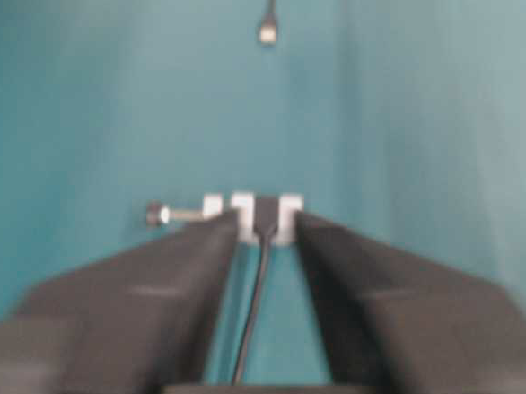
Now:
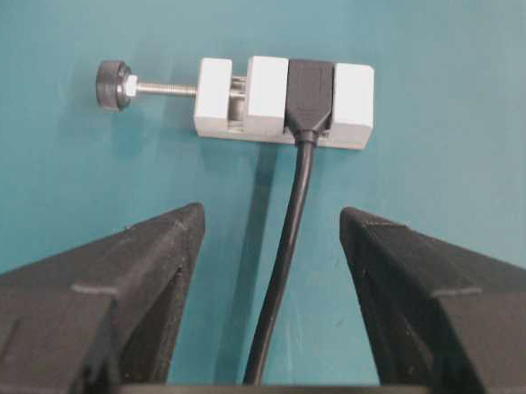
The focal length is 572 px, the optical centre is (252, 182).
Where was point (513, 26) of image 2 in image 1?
[386, 173]
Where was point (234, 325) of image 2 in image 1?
[226, 346]
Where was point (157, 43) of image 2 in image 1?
[178, 188]
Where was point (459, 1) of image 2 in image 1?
[354, 160]
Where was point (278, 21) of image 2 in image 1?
[248, 174]
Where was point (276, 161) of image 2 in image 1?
[248, 256]
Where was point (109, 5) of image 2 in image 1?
[149, 167]
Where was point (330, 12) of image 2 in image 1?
[279, 168]
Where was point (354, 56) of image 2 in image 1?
[293, 193]
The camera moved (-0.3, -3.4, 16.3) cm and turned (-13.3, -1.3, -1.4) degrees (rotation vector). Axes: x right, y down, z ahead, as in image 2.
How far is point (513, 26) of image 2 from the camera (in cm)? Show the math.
Same point in image 1: (386, 173)
Lens distortion: small
Corrected for the turn = (386, 173) rotated by (13.3, 1.3, 1.4) degrees = (406, 40)
Disparity in x = 406 - 513 = -107 px
Pixels from centre = 406 - 252 = 154 px
Depth = (focal length * move right - pixels from centre * move ahead) / disparity = (572 * (-0.3) - 154 * 16.3) / (-107) = (-171.6 - 2510.2) / (-107) = -2681.8 / (-107) = 25.1 cm
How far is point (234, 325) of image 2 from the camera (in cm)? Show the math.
Same point in image 1: (226, 346)
Lens distortion: small
Corrected for the turn = (226, 346) rotated by (13.3, 1.3, 1.4) degrees = (238, 208)
Disparity in y = 208 - 325 = -117 px
Pixels from centre = 208 - 182 = 26 px
Depth = (focal length * move down - pixels from centre * move ahead) / disparity = (572 * (-3.4) - 26 * 16.3) / (-117) = (-1944.8 - 423.8) / (-117) = -2368.6 / (-117) = 20.2 cm
